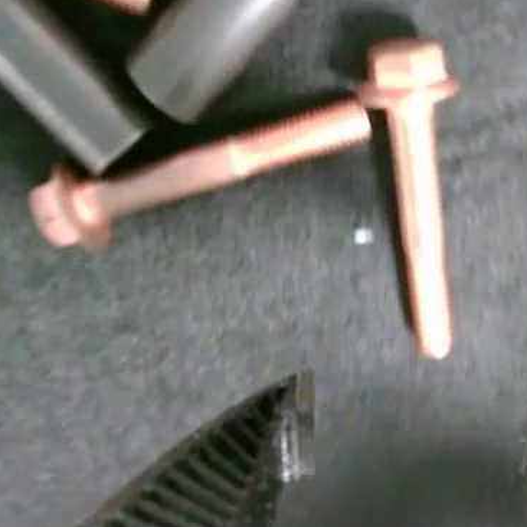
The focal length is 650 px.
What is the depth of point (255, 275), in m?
0.163
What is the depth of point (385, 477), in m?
0.190
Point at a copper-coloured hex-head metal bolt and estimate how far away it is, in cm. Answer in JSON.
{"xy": [75, 210], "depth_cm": 14.3}
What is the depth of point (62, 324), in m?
0.170
